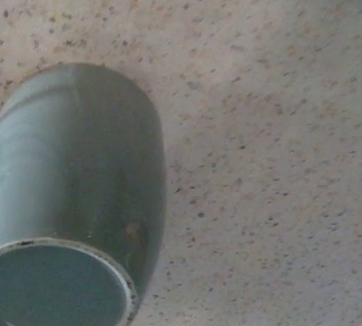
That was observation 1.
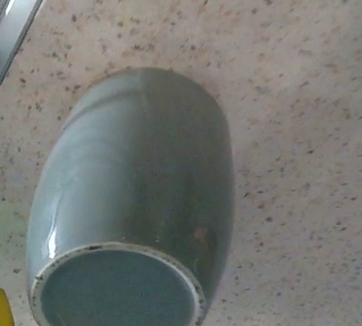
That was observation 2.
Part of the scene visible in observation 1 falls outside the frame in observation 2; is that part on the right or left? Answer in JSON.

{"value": "right"}

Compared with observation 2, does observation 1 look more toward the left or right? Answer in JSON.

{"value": "right"}

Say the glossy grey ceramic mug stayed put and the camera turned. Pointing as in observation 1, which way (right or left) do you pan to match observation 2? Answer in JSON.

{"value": "left"}

